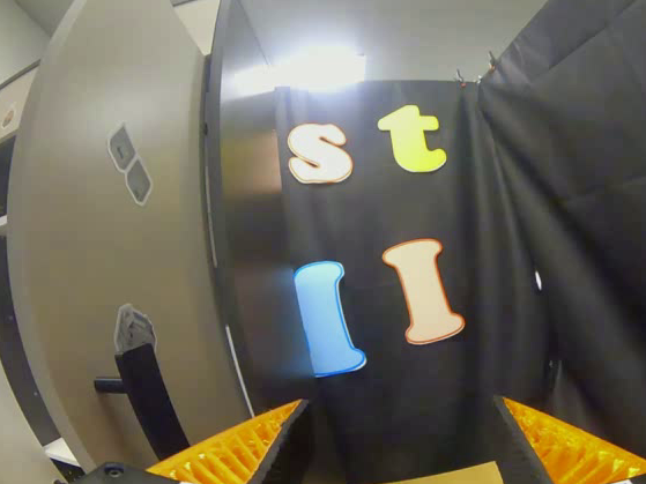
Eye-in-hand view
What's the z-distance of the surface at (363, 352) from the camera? I'd say 35 inches.
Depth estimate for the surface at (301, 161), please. Roughly 39 inches from the viewpoint.
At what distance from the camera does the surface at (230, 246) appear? I'd say 14 inches.
